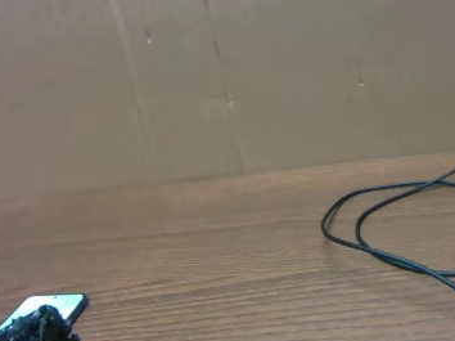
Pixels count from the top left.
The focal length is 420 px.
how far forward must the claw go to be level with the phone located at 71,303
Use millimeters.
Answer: 253 mm
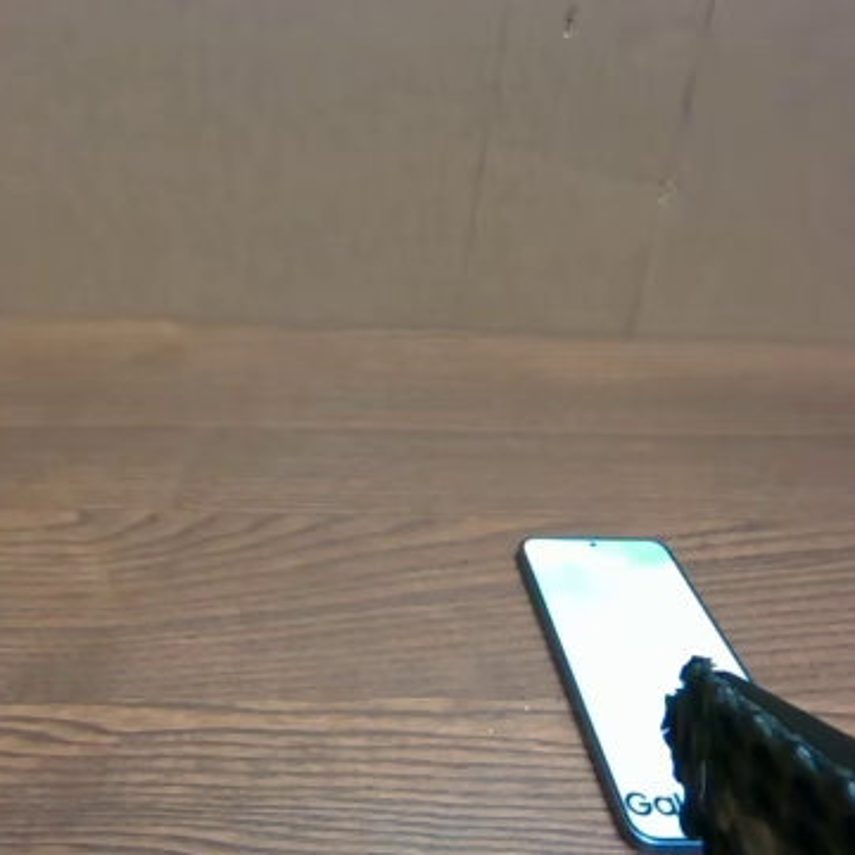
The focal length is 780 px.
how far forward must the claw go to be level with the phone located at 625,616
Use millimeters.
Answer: 197 mm
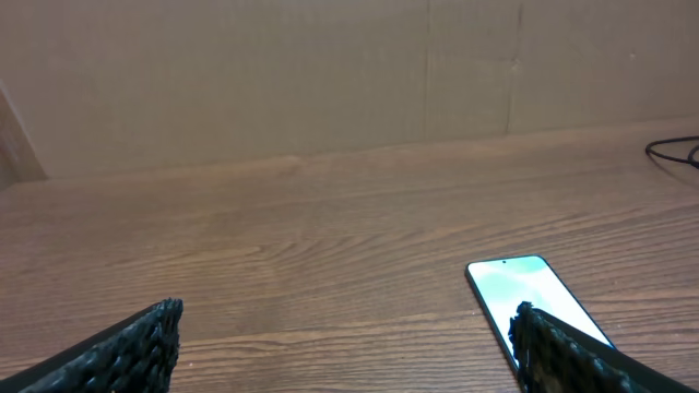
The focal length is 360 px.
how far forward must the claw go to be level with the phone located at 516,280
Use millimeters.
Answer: 180 mm
